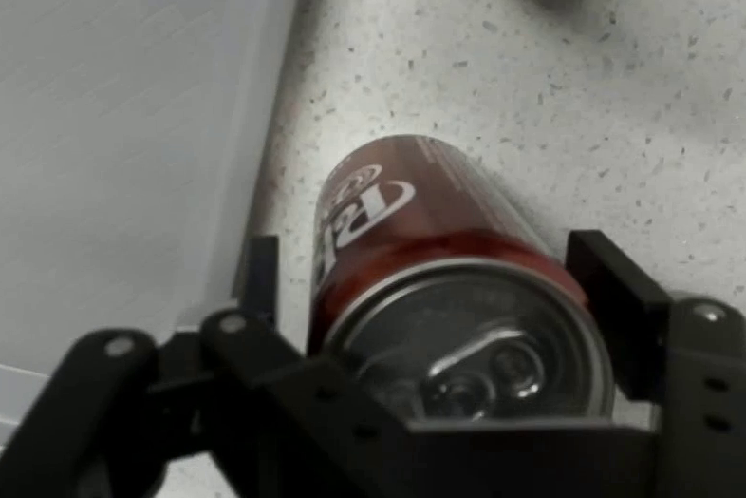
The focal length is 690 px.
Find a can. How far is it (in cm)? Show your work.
Pixel: (453, 321)
Endpoints: (313, 281), (568, 274)
Size in pixels = sqrt((568 - 313)**2 + (281 - 274)**2) = 255 px
Real size ~ 4.9 cm
Depth = focal length * real size / size in pixels = 690 * 4.9 / 255 = 13.3 cm
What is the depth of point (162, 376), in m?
0.114
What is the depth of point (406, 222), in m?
0.141
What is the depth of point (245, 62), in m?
0.211
